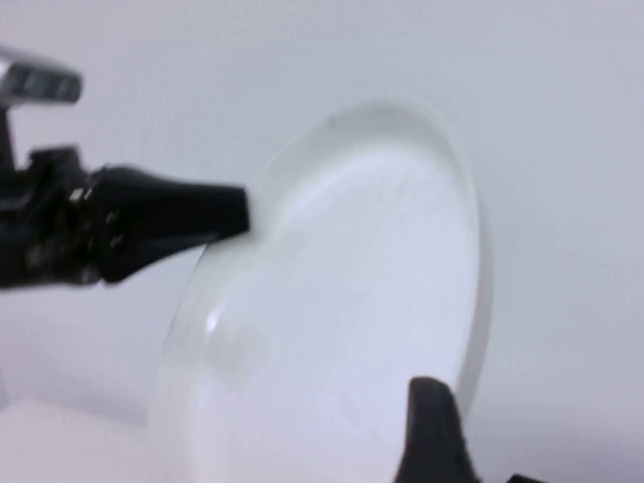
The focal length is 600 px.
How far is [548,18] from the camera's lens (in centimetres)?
44.0

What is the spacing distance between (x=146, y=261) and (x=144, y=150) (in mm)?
438

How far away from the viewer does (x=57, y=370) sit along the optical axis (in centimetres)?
90.2

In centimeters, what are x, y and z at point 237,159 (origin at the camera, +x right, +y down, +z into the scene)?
(-7.8, -9.2, 62.5)

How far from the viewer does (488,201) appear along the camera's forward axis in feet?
1.701

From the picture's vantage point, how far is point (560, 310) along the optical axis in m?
0.520

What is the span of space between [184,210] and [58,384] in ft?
2.441

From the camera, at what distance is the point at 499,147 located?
49.7 cm

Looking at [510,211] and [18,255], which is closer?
[18,255]

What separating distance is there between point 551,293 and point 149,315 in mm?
492

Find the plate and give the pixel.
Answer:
(332, 333)

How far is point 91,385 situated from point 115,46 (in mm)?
485

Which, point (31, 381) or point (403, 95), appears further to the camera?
point (31, 381)

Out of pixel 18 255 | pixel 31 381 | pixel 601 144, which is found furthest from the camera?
pixel 31 381

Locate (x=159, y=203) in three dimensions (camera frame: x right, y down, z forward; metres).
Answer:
(-0.069, -0.020, 0.272)

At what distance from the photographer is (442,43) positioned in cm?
49.2

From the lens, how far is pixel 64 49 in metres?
0.685

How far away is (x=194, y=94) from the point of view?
0.623m
